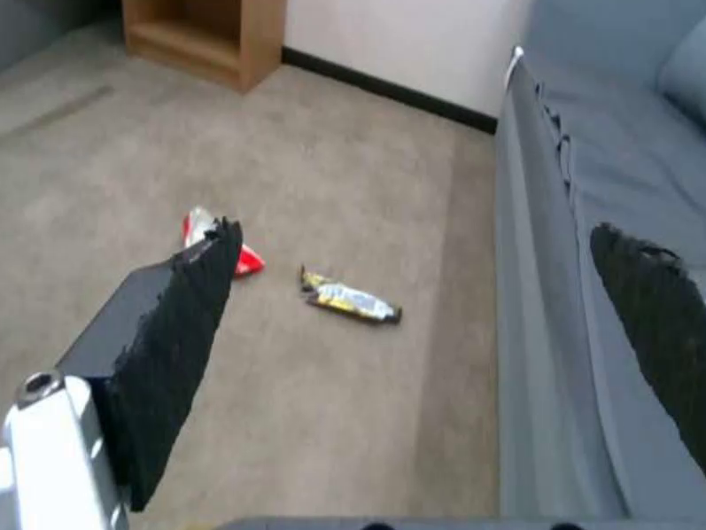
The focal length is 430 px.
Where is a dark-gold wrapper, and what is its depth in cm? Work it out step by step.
Location: (352, 300)
Edges: (301, 283), (398, 321)
Span in pixels = √((398 − 301)² + (321 − 283)²) = 104 px
True span ≈ 19.0 cm
Depth = focal length × true span ÷ span in pixels = 430 × 19.0 ÷ 104 = 78.6 cm
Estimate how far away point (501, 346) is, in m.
0.719
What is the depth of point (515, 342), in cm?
60.2
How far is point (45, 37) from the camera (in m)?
1.231
